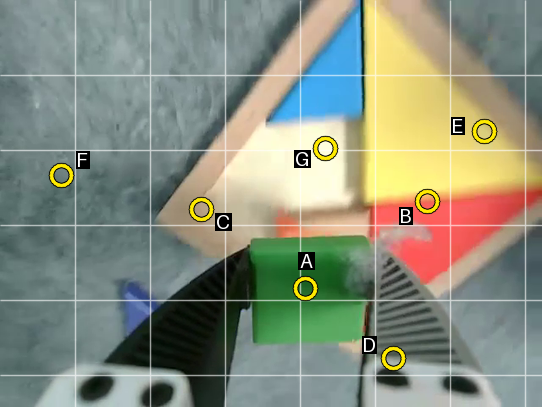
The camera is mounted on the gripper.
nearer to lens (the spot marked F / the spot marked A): The spot marked A
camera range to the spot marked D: 8 cm
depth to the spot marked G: 15 cm
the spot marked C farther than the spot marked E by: 3 cm
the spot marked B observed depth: 15 cm
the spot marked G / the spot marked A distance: 6 cm
